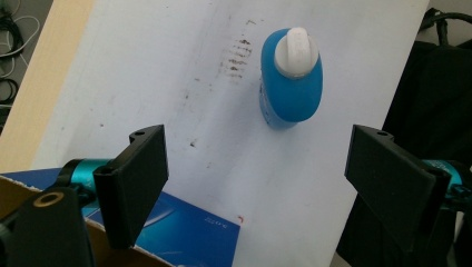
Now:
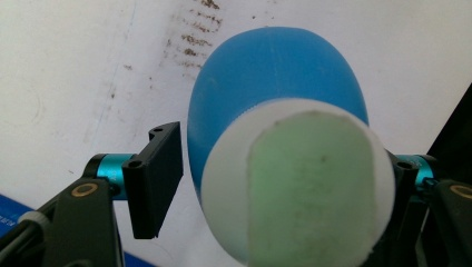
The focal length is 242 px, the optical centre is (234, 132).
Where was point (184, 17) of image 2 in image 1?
[230, 49]
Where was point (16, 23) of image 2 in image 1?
[133, 60]
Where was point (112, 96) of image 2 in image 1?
[186, 97]
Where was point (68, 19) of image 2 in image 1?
[163, 55]
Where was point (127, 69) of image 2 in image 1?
[196, 80]
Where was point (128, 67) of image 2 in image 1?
[197, 79]
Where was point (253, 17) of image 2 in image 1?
hidden
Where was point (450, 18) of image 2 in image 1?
[380, 40]
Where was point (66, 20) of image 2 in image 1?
[161, 56]
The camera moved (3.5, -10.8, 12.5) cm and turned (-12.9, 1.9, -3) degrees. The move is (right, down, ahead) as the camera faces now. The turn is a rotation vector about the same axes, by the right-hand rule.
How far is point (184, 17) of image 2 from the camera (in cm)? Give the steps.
Match in image 1: (230, 49)
Lens distortion: small
Without the rotation = (230, 49) rotated by (12.9, -1.9, 3) degrees = (227, -19)
Disparity in x = 227 − 184 = 43 px
Pixels from centre = 227 − 234 = -7 px
Depth = (focal length × move right − pixels from centre × move ahead) / disparity = (242 × 3.5 − (-7) × 12.5) / 43 = (847 − (-87.5)) / 43 = 934.5 / 43 = 21.7 cm
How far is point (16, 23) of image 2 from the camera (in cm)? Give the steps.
Match in image 1: (133, 60)
Lens distortion: small
Without the rotation = (133, 60) rotated by (12.9, -1.9, 3) degrees = (118, -13)
Disparity in x = 118 − 16 = 102 px
Pixels from centre = 118 − 234 = -116 px
Depth = (focal length × move right − pixels from centre × move ahead) / disparity = (242 × 3.5 − (-116) × 12.5) / 102 = (847 − (-1450)) / 102 = 2297 / 102 = 22.5 cm
